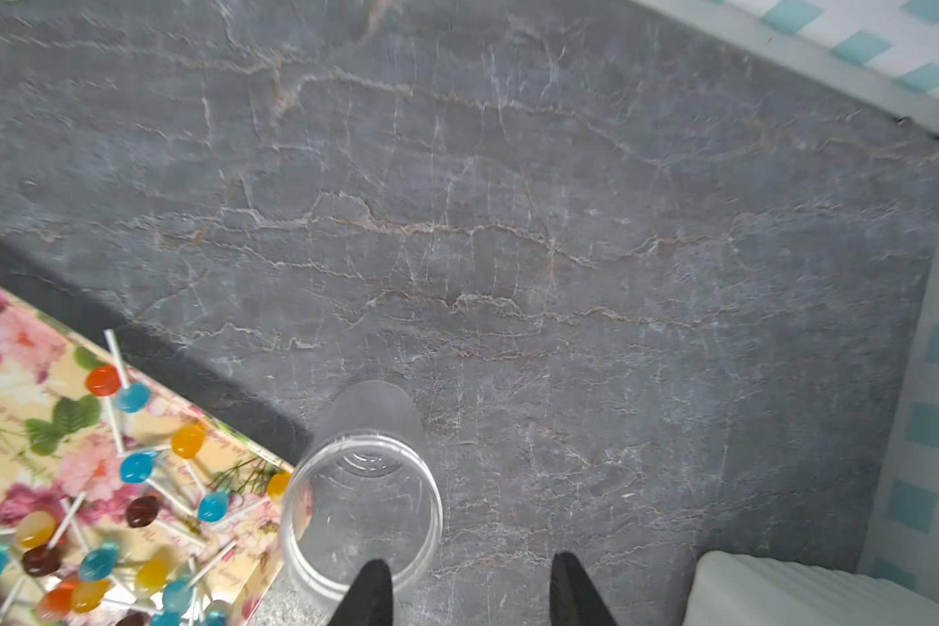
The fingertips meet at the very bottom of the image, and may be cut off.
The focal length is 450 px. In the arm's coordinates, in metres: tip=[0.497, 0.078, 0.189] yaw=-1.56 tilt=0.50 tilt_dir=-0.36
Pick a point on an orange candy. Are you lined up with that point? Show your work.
Orange candy: pixel (104, 379)
Where the gripper would land: (410, 433)
Offset right in the image: about -0.152 m
Offset up in the image: about 0.032 m
Image right, in the arm's axes = (cos(yaw), sin(yaw)) = (cos(-1.56), sin(-1.56)) = (0.011, -1.000)
Image up, in the arm's axes = (-sin(yaw), cos(yaw)) = (1.000, 0.011)
Move = offset right * image right + offset up * image up = -0.152 * (0.011, -1.000) + 0.032 * (1.000, 0.011) = (0.030, 0.152) m
Target = tip + move = (0.497, 0.078) + (0.030, 0.152) = (0.527, 0.230) m
Distance to move = sqrt(0.030^2 + 0.152^2) = 0.155 m
Lined up (within 0.02 m)? 0.155 >= 0.02, so no
